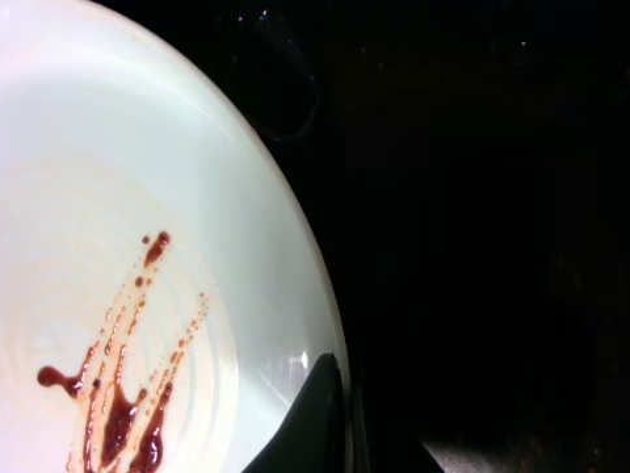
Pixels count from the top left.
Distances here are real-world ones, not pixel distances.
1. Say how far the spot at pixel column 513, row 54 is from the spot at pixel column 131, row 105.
Around 8.9 centimetres.
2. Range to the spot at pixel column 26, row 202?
Around 12.3 centimetres.
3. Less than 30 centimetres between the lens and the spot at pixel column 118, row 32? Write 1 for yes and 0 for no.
1
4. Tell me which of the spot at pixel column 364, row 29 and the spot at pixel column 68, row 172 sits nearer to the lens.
The spot at pixel column 364, row 29.
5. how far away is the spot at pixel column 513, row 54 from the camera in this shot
Around 8.3 centimetres.
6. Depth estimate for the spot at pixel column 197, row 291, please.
Around 10.9 centimetres.
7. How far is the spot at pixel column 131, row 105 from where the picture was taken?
Around 10.8 centimetres.
